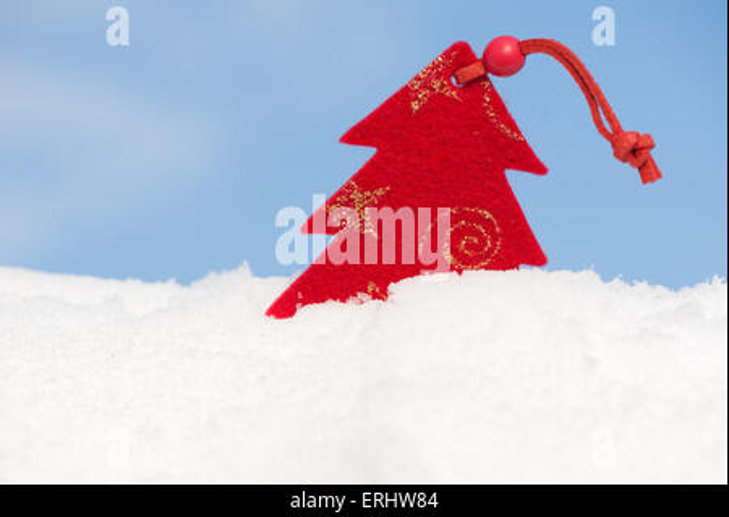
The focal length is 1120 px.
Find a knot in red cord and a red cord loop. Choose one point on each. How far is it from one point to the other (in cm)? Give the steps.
Knot in red cord: pixel (635, 153), depth ≈ 29.1 cm
Red cord loop: pixel (596, 102), depth ≈ 29.6 cm
Difference in the image plane ≈ 1.6 cm
Depth difference = 29.6 − 29.1 = 0.5 cm
Distance = √(difference in the image plane² + depth difference²) = √(1.6² + 0.5²) = 1.7 cm
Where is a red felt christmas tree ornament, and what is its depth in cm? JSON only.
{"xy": [441, 179], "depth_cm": 30.1}
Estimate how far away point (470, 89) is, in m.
0.300
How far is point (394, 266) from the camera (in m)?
0.304
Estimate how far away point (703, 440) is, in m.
0.230
